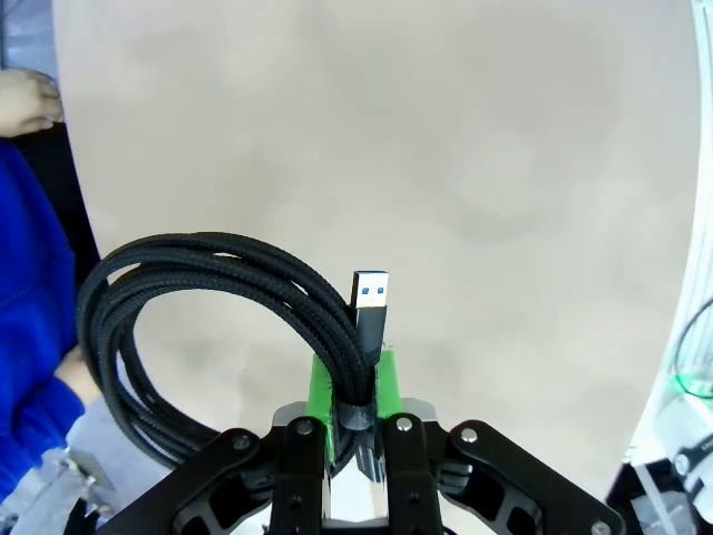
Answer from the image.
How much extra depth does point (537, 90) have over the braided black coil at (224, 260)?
Around 15.0cm deeper.

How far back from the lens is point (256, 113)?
Around 29.4cm.

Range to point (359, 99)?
I'd estimate 28.5cm.

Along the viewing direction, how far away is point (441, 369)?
That's 38.2cm.

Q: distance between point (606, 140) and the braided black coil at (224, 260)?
Straight line: 31.3cm.

